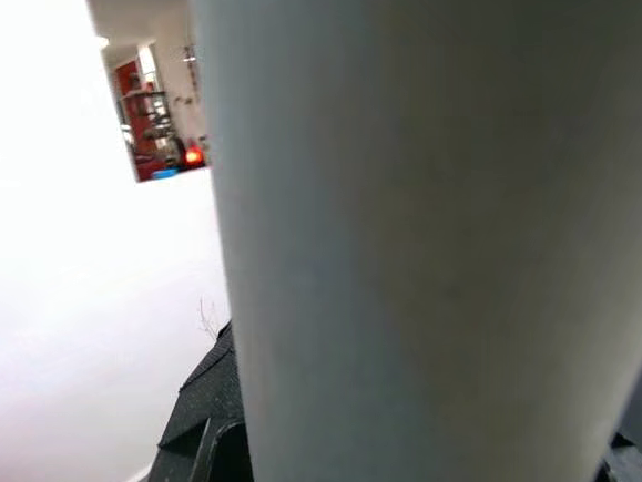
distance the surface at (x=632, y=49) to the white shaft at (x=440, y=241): 26 mm
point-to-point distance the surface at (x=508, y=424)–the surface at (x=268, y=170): 41 mm
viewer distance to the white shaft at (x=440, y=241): 47 mm
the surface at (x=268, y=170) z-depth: 49 mm
